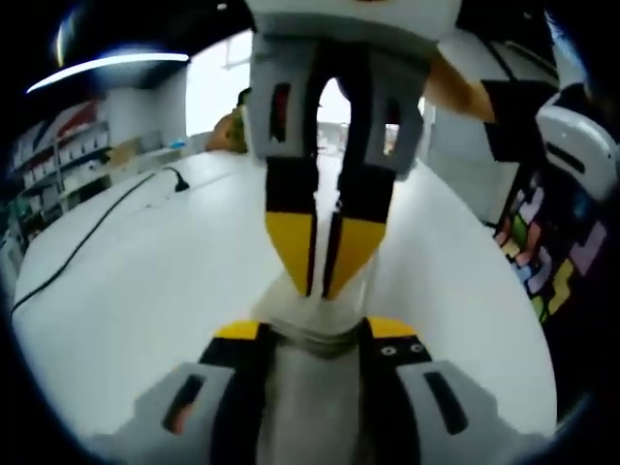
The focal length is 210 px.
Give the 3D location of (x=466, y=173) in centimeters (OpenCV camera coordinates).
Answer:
(165.4, -63.1, 172.2)

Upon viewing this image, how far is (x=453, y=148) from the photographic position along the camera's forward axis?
1.668 metres

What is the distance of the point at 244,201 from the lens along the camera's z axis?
1.030 ft

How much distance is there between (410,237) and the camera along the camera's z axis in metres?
0.228

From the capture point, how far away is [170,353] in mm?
88

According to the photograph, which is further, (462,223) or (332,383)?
(462,223)

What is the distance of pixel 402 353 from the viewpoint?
7.0cm

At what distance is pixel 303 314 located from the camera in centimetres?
10.4

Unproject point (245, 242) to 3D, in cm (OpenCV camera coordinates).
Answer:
(-7.5, 1.2, 20.8)

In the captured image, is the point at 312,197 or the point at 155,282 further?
the point at 155,282

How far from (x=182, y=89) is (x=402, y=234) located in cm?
472.7

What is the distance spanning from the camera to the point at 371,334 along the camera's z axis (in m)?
0.086

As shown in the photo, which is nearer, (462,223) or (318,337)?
(318,337)

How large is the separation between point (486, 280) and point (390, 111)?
0.200m

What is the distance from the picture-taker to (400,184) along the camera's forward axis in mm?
448

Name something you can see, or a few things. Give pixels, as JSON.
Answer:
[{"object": "white desk", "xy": [126, 291]}]

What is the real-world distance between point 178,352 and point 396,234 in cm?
24.6

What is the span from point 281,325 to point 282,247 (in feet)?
0.150
